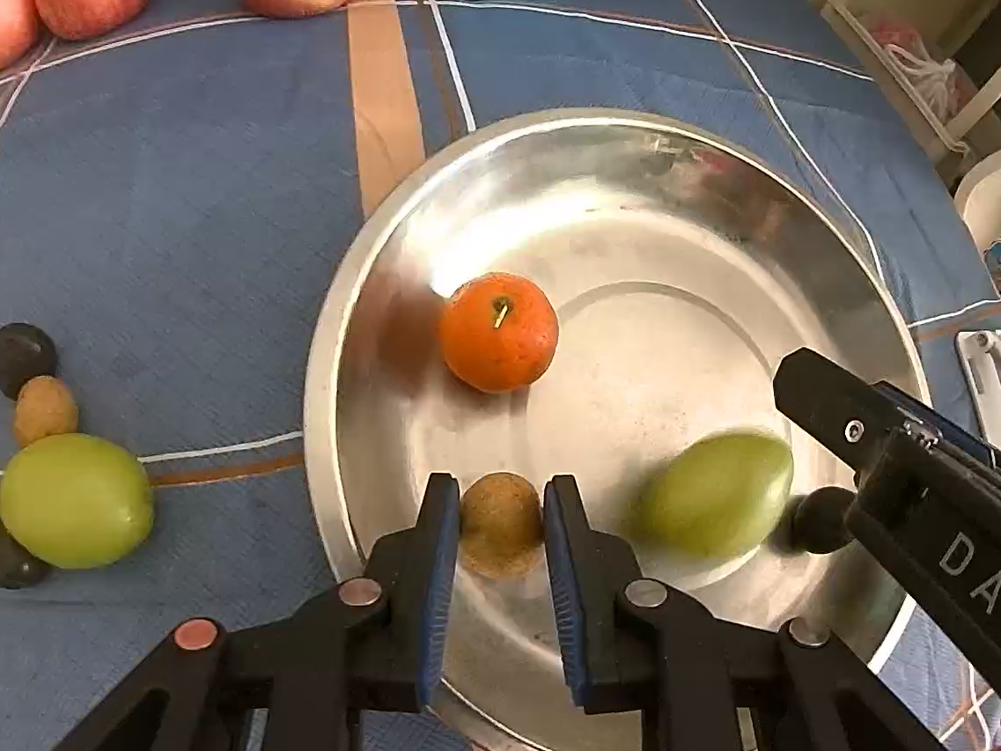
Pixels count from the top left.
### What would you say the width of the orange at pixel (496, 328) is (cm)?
approx. 3.4 centimetres

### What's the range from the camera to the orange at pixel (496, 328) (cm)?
approx. 14.9 centimetres

